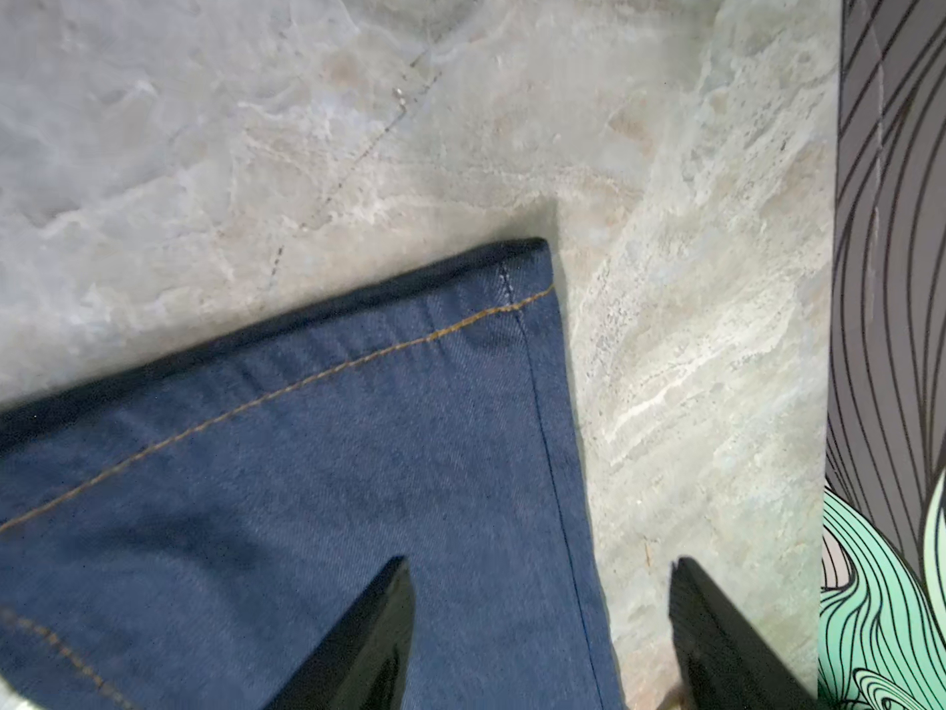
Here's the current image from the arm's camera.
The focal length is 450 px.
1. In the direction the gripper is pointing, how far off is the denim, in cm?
Looks like 2.0 cm.
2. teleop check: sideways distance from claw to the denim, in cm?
Best guess: 9.6 cm to the left.
